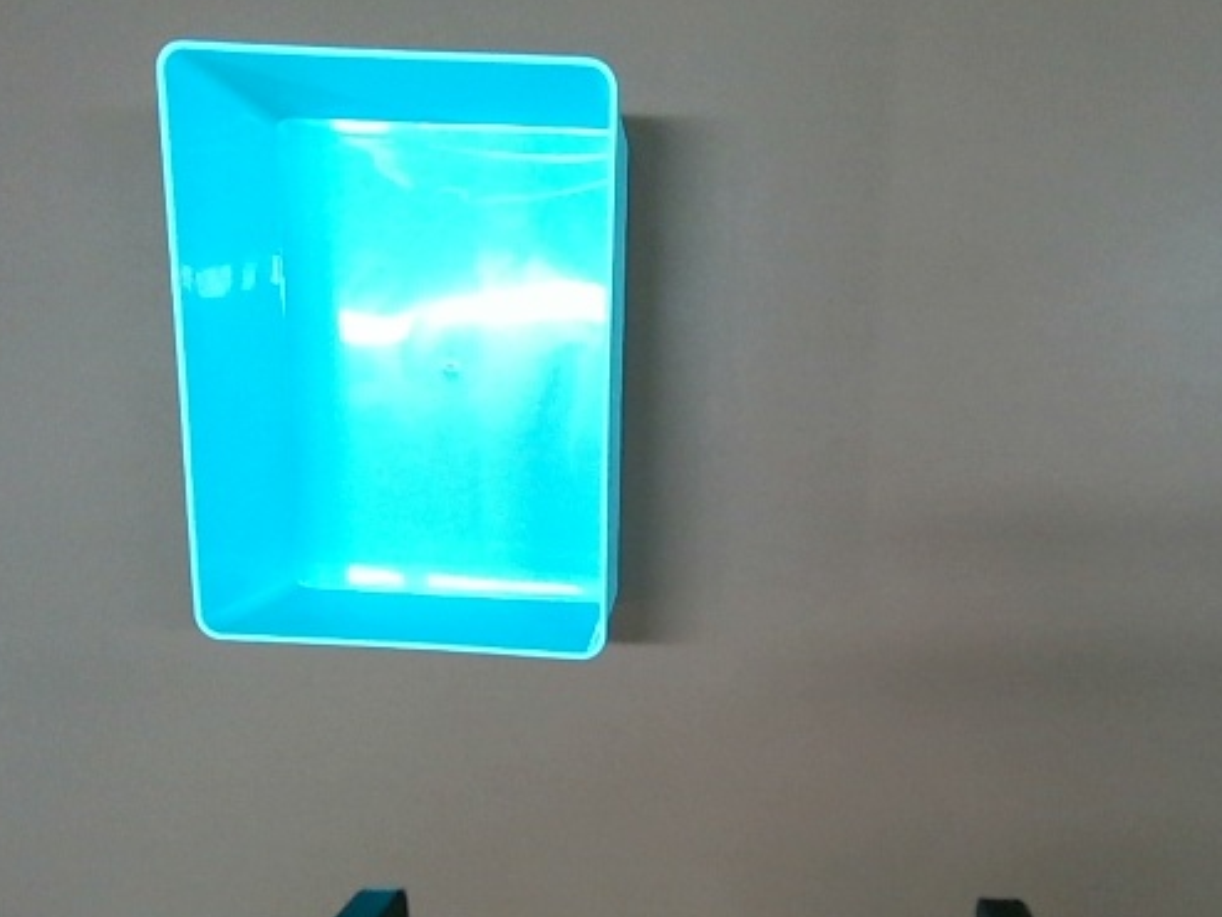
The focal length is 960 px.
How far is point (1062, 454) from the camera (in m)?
0.621
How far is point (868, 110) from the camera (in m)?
0.583
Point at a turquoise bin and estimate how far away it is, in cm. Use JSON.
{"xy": [395, 221], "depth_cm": 60.2}
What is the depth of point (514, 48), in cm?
58.0
